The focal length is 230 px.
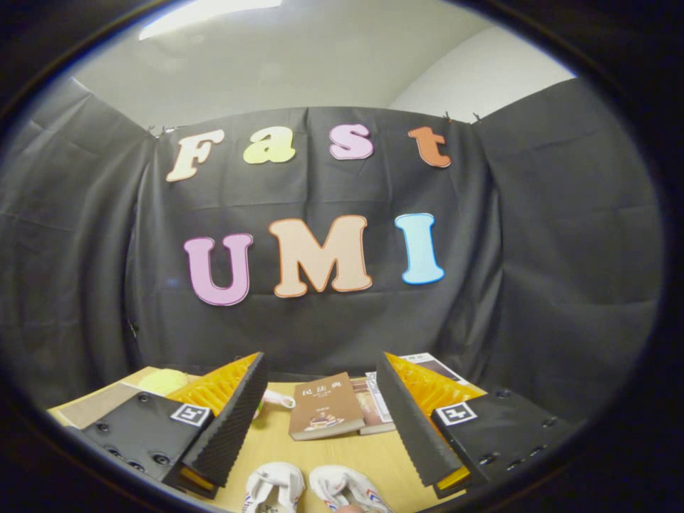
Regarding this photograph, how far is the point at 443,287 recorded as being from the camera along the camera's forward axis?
0.860m

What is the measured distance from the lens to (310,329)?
0.820m

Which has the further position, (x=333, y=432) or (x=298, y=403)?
(x=298, y=403)

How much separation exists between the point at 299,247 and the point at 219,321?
46.5 cm

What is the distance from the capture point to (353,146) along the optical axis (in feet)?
3.055

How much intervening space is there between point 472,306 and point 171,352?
131.6cm

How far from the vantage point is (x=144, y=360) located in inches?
26.33

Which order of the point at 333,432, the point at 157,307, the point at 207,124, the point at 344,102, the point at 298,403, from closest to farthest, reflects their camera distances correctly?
1. the point at 333,432
2. the point at 298,403
3. the point at 157,307
4. the point at 207,124
5. the point at 344,102

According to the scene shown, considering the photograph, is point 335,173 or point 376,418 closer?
point 376,418

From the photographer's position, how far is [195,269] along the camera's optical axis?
2.663ft

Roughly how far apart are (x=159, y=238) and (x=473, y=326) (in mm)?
1423

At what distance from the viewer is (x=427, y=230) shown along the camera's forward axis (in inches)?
35.30

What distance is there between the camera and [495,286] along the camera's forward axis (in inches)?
34.11

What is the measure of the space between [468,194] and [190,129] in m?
1.484

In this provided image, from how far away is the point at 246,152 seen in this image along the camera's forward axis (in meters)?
0.886

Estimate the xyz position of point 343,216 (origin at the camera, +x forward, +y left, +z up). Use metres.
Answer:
(0.878, -0.005, 0.173)

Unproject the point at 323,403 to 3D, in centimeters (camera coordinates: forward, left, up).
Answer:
(45.1, 4.0, -40.0)

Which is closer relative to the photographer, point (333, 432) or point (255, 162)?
point (333, 432)

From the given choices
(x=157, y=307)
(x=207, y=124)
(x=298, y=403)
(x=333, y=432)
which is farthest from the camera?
(x=207, y=124)

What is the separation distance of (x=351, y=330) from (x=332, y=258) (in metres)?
0.312

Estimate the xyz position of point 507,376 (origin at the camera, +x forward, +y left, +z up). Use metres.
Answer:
(0.698, -0.746, -0.591)

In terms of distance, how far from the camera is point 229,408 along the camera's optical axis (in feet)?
0.227

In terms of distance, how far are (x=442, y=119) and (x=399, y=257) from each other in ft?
3.290
